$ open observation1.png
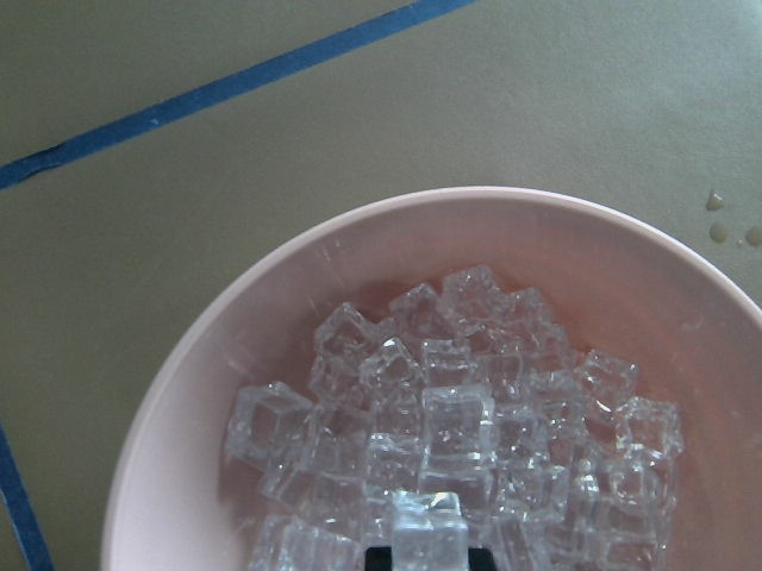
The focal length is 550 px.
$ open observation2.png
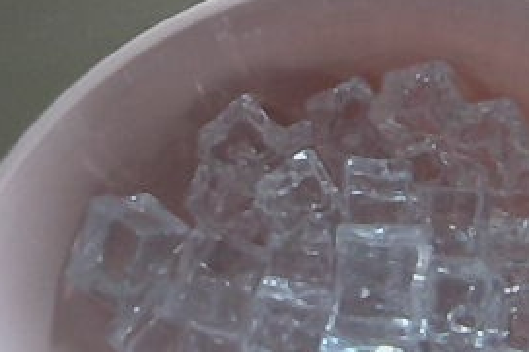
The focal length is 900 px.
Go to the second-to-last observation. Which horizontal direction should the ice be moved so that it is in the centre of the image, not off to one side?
Right.
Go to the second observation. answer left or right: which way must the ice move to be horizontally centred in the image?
Right.
